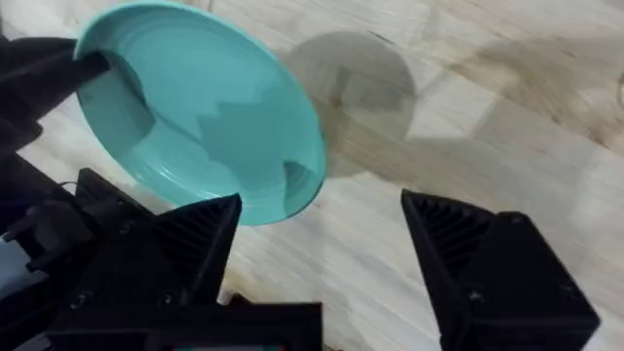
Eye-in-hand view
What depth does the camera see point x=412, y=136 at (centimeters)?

About 39 centimeters

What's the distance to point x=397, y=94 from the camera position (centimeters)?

About 39 centimeters

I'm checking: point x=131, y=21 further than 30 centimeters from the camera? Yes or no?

No

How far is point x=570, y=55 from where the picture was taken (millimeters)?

About 324 millimeters

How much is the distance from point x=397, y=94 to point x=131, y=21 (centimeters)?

About 27 centimeters

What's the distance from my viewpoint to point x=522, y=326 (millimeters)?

About 112 millimeters

